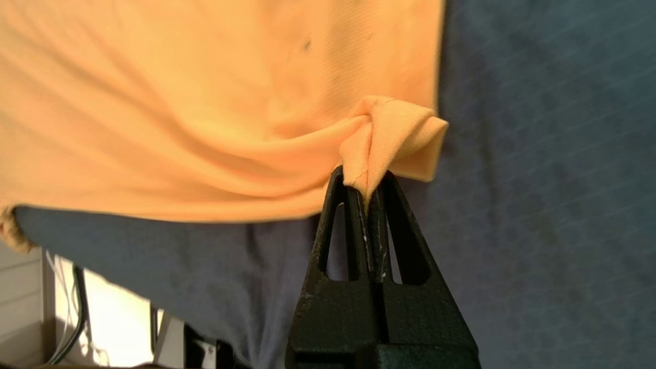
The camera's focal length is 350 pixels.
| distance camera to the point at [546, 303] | 5 in. |
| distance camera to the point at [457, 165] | 5 in. |
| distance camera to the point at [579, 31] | 5 in. |
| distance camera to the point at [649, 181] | 5 in. |
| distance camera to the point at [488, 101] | 5 in. |
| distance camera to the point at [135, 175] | 8 in. |
